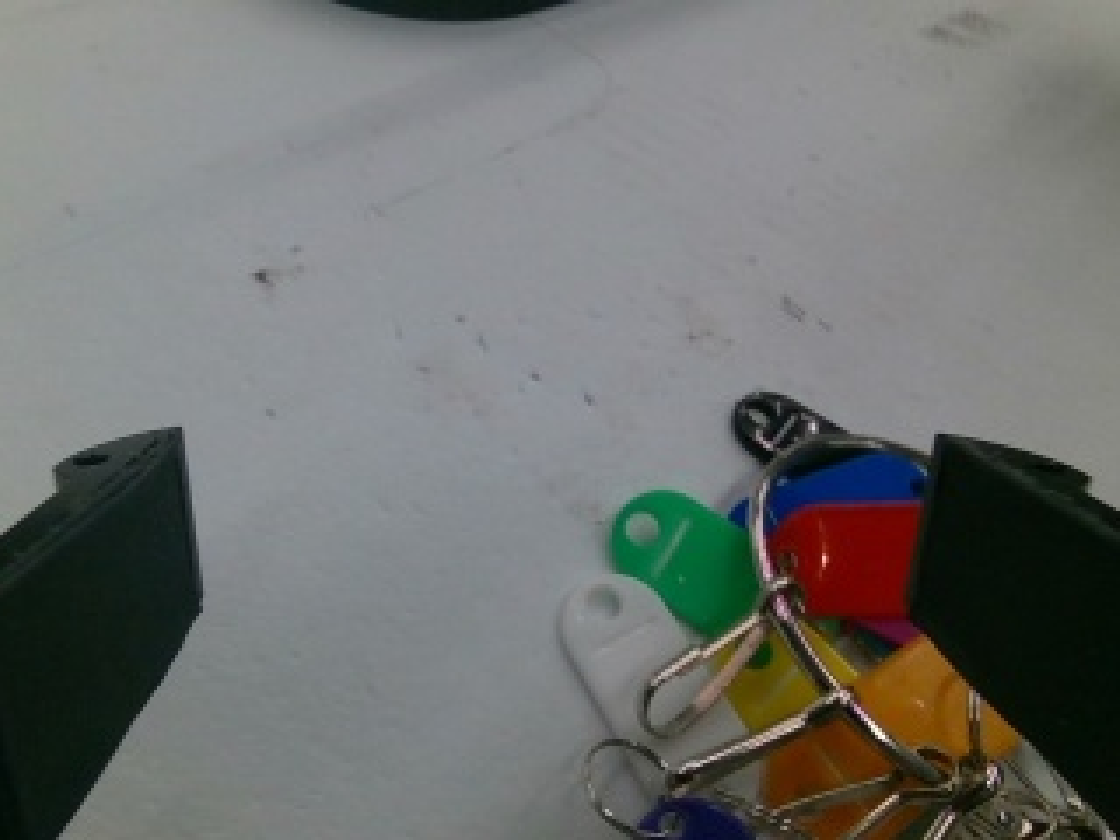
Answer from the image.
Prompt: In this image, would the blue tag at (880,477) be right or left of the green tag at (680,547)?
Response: right

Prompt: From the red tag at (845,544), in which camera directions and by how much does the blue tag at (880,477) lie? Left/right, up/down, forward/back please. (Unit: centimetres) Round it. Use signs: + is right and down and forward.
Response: [+2, -1, +2]

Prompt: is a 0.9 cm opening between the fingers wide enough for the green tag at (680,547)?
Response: no

